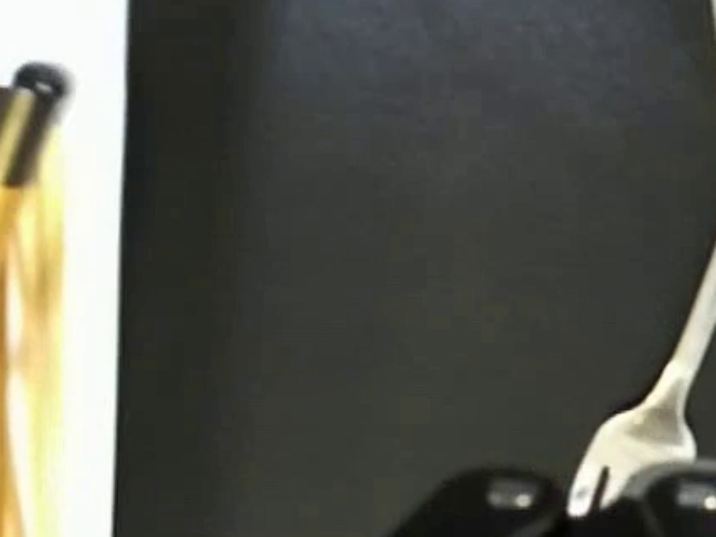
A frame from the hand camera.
The spot at (289, 254) lies at roughly 10 inches from the camera.
The photo places the spot at (439, 465) at a depth of 11 inches.
Between the spot at (222, 321) and the spot at (488, 316), the distance is 2 inches.
The spot at (394, 139) is at a depth of 10 inches.
